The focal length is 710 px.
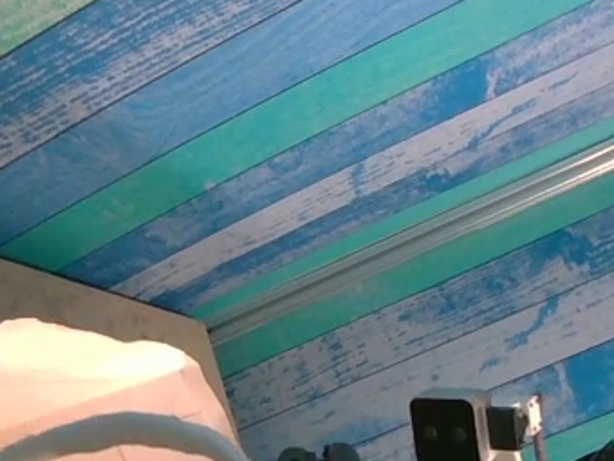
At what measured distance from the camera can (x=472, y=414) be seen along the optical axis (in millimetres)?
379

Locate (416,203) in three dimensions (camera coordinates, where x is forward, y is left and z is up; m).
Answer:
(0.939, -0.145, 0.036)

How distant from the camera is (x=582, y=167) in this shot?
0.968 metres

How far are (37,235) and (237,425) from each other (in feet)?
1.603

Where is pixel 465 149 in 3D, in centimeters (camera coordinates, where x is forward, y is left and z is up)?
(83.6, -18.8, 9.6)

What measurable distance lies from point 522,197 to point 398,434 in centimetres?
37.0

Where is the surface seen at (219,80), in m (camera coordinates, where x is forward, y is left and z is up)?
(0.559, 0.069, 0.118)

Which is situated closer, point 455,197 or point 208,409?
point 208,409

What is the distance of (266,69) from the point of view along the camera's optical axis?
567 millimetres

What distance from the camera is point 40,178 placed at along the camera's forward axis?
0.584 metres

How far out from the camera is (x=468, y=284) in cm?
98.7

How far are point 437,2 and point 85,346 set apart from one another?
445 millimetres

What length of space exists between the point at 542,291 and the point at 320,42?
54.9 centimetres

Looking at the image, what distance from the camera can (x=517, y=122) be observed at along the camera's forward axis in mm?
819

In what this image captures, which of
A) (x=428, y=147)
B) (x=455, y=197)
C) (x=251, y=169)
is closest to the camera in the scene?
(x=251, y=169)

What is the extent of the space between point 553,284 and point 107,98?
2.178ft

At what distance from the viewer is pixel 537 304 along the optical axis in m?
0.950

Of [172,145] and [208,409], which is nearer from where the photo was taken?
[208,409]

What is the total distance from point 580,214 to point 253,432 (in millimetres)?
555

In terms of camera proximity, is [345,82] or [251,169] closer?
[345,82]

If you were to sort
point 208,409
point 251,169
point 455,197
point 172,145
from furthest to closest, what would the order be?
point 455,197 → point 251,169 → point 172,145 → point 208,409

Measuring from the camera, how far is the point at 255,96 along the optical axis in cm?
59.5

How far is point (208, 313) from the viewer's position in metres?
1.034
